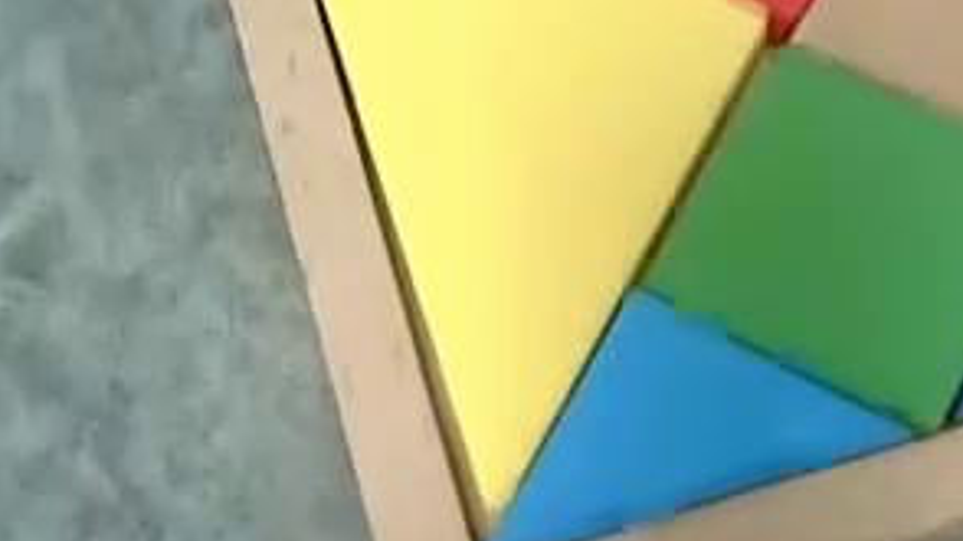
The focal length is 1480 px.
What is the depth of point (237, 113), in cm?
17.7
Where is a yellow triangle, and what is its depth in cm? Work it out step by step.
Position in the image: (545, 77)
Edge pixels: (379, 166), (755, 50)
Size in the image = sqrt((755 - 379)^2 + (166 - 50)^2) = 393 px
True size ≈ 4.5 cm
Depth = focal length * true size / size in the image = 1480 * 4.5 / 393 = 16.9 cm
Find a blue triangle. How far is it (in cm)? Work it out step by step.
Position in the image: (676, 421)
Edge pixels: (631, 293), (697, 502)
Size in the image = sqrt((697 - 631)^2 + (502 - 293)^2) = 219 px
True size ≈ 2.5 cm
Depth = focal length * true size / size in the image = 1480 * 2.5 / 219 = 16.9 cm
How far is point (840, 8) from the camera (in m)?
0.172
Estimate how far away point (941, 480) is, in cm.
15.6
